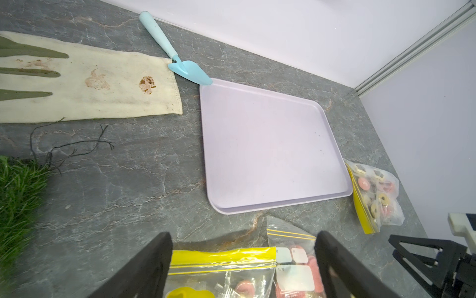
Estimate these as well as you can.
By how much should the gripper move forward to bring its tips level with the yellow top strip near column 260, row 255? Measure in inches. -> about 3.4in
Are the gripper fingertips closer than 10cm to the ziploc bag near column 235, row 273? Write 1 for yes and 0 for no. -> 0
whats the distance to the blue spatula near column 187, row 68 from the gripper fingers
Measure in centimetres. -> about 35.5cm
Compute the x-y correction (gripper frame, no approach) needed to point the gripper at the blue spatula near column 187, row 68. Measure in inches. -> left 4.5in, up 2.6in
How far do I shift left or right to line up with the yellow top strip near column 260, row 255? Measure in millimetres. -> right 29mm
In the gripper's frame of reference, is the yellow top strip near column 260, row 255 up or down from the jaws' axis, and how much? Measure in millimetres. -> down 149mm
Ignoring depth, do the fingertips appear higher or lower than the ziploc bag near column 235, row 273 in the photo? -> higher
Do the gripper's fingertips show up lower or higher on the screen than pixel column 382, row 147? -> lower
